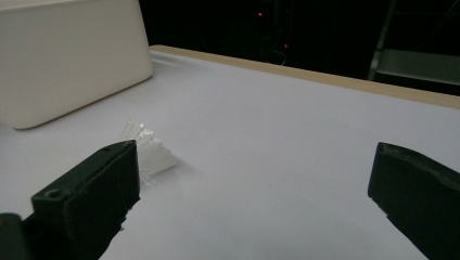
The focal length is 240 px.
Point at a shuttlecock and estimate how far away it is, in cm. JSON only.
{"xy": [148, 147], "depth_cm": 21.7}
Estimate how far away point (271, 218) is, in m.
0.186
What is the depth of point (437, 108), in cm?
27.9
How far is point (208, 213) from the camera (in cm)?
19.5
